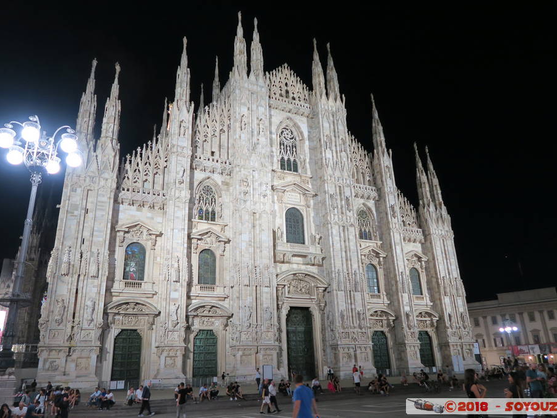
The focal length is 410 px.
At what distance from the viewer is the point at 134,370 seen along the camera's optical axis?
922 inches

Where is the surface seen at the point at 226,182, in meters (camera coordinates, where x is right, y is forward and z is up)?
(-3.77, 29.76, 1.95)

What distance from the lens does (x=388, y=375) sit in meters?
30.5

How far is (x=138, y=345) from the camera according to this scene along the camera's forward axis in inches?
941

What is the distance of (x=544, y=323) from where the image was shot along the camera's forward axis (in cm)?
5578

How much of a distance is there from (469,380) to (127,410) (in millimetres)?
14577

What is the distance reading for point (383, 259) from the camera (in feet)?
110

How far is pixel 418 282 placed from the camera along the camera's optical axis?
34545 mm

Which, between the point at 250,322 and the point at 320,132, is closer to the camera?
the point at 250,322

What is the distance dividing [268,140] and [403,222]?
1411 cm

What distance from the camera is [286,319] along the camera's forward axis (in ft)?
94.6

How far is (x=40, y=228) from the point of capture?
3878cm

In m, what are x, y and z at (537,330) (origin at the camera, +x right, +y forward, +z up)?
(36.00, 56.10, -16.84)

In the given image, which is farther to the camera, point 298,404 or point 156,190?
point 156,190

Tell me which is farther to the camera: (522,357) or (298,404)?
(522,357)

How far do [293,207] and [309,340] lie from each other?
10.1 metres

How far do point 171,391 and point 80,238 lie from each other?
9936 mm

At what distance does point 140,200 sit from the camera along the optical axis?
26.3m

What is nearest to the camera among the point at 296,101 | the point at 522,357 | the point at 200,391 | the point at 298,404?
the point at 298,404

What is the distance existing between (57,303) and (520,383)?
850 inches

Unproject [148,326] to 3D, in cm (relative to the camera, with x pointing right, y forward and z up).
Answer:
(-771, 2414, -693)

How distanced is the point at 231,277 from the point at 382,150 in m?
18.5

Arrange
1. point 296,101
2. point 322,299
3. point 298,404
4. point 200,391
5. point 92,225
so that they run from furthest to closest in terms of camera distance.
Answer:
point 296,101 → point 322,299 → point 92,225 → point 200,391 → point 298,404
